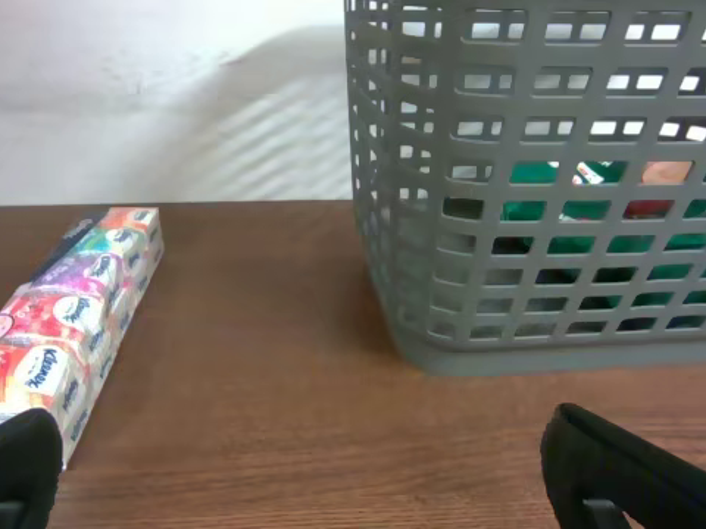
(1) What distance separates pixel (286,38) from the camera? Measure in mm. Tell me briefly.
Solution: In camera coordinates, pixel (286,38) has a depth of 524 mm.
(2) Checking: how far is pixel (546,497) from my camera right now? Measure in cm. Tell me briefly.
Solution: Relative to the camera, pixel (546,497) sits at a depth of 28 cm.
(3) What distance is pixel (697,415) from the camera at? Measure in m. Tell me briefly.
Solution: The depth of pixel (697,415) is 0.34 m.
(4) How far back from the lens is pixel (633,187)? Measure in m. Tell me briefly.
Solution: In camera coordinates, pixel (633,187) has a depth of 0.27 m.
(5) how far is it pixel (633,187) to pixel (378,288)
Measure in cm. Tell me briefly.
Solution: The vector from pixel (633,187) to pixel (378,288) has a length of 20 cm.
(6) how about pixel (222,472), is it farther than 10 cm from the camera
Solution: Yes.
